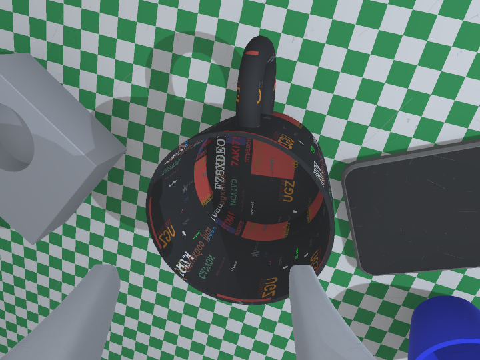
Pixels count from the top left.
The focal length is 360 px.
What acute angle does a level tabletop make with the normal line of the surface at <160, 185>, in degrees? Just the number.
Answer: 1
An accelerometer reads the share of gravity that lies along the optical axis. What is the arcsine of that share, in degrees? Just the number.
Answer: 65
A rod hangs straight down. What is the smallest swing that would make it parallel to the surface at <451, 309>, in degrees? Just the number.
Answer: 14
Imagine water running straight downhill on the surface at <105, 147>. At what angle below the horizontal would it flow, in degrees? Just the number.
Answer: 90
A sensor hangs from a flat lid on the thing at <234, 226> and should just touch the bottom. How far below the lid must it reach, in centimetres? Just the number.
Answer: 7
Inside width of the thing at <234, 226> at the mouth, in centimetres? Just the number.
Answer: 8
